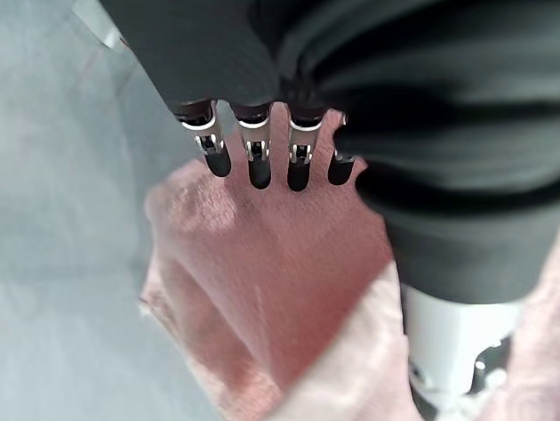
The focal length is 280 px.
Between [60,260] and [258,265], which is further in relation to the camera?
[60,260]

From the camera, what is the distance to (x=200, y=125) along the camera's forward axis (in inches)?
5.31

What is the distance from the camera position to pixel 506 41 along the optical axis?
0.04 metres

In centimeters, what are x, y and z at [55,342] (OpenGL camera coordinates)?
(-24.7, -14.5, -30.4)

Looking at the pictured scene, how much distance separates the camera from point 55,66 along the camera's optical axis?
1.034 ft

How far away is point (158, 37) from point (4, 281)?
42.2 centimetres

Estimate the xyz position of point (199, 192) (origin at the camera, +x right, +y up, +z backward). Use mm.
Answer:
(-61, 13, -214)

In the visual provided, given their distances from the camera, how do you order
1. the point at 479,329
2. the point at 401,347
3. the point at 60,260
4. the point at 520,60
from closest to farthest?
the point at 520,60
the point at 479,329
the point at 401,347
the point at 60,260

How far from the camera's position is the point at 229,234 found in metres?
0.20

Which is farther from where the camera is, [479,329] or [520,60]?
[479,329]

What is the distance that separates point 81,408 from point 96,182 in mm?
241

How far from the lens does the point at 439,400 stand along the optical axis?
8.4 centimetres

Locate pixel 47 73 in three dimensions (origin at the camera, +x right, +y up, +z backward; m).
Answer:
(-0.255, 0.150, -0.320)

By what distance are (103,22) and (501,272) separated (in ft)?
1.25

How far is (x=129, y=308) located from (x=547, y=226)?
30.7 centimetres

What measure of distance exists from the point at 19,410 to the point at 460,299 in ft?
1.63

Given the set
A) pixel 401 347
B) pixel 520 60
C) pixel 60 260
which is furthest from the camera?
pixel 60 260

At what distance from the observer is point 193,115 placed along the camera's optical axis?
123 mm

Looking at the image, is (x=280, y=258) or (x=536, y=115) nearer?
(x=536, y=115)

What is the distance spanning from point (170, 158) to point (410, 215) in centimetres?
23.9

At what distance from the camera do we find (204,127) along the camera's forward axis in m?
0.14

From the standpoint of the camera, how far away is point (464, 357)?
75 millimetres

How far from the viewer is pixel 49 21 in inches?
12.67
